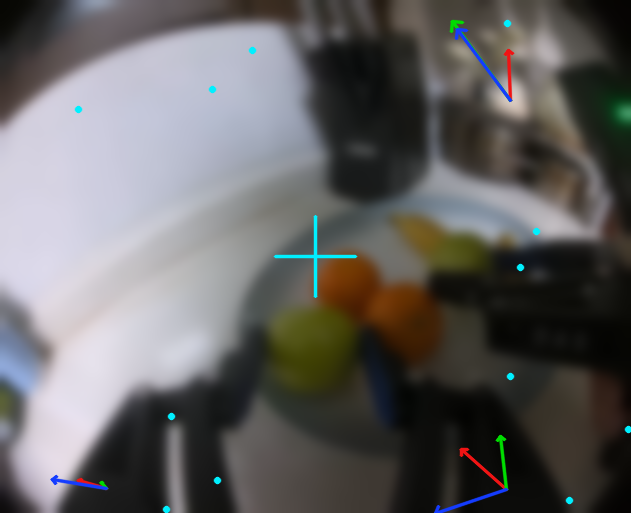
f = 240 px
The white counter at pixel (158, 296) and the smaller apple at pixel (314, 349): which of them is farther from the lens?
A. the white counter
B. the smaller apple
A.
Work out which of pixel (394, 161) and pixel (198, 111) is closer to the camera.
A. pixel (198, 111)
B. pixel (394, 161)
A.
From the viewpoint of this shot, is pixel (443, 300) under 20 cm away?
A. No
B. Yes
B.
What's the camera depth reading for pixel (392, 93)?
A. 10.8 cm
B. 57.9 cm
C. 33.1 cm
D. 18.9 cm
D.
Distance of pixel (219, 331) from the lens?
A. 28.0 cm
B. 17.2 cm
B.
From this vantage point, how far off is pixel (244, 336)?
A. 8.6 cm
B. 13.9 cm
B.
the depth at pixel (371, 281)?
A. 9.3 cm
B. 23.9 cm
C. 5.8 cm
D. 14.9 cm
D.
